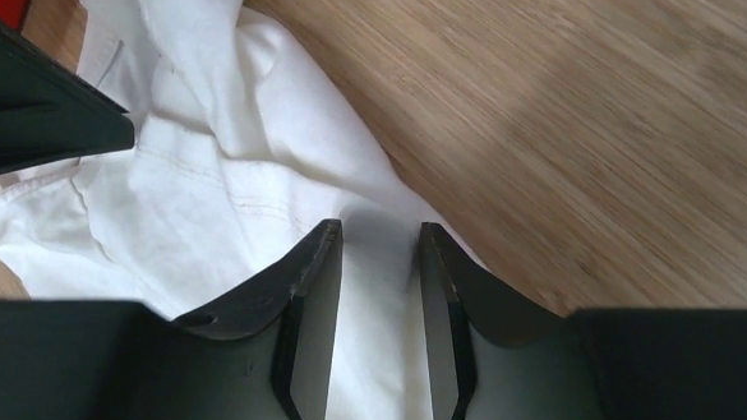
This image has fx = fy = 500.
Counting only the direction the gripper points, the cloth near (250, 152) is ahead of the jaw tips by 3.4 centimeters.
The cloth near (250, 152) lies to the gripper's left.
